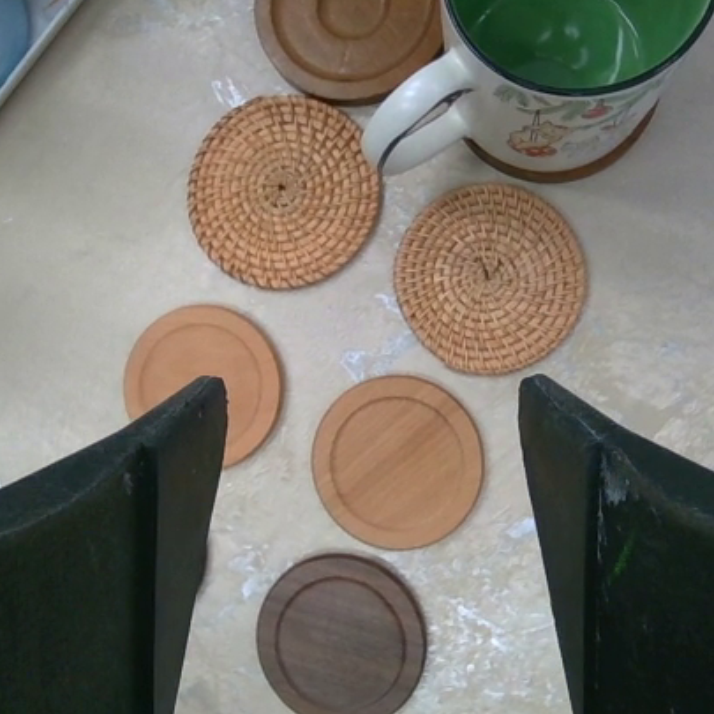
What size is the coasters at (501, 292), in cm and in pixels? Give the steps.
Actual size ≈ 9.9 cm
Endpoints: (430, 203), (549, 351)
Size in pixels = √((549 - 430)² + (351 - 203)²) = 190 px
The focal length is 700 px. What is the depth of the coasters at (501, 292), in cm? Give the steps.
Depth = focal length × actual size / size in pixels = 700 × 9.9 / 190 = 36.5 cm
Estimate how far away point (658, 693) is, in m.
0.08
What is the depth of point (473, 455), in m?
0.35
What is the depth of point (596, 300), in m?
0.36
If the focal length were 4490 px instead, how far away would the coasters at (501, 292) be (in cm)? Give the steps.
Depth = focal length × actual size / size in pixels = 4490 × 9.9 / 190 = 234.0 cm
